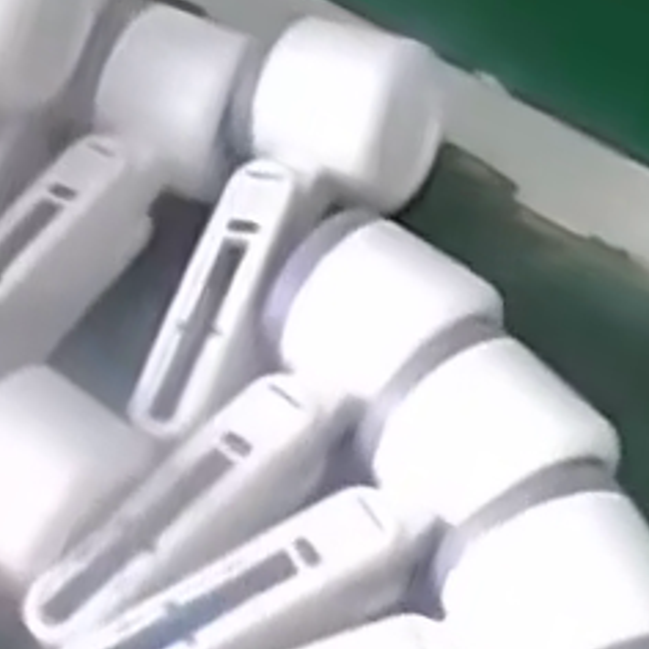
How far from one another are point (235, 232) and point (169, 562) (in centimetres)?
11.0

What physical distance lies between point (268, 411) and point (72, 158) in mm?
117

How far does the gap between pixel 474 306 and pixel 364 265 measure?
0.114 ft

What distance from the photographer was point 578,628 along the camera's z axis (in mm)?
394

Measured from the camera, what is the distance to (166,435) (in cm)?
45.1

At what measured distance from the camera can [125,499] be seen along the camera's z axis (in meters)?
0.44

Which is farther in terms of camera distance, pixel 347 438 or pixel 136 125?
pixel 136 125

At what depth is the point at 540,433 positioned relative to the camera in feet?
1.42

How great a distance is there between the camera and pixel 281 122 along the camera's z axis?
511mm

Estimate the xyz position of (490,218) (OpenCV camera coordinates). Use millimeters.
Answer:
(56, -35, 543)

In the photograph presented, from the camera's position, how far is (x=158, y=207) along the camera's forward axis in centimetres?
53.3

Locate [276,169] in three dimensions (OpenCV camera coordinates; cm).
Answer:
(-1.5, -4.8, 49.9)

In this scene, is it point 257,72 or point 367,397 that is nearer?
point 367,397

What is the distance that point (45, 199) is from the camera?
19.67 inches

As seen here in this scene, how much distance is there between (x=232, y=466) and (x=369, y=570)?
0.05 m

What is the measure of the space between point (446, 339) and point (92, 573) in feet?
0.40

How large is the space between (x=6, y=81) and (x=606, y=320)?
0.21 meters

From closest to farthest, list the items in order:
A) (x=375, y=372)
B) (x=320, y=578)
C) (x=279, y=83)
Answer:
(x=320, y=578) < (x=375, y=372) < (x=279, y=83)

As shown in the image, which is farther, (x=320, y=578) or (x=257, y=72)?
(x=257, y=72)

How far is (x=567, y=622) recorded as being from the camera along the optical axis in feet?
1.29

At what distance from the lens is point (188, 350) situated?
0.47 m

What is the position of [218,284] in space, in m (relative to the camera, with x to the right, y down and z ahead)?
(-0.032, -0.012, 0.481)

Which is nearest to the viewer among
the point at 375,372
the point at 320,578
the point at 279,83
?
the point at 320,578
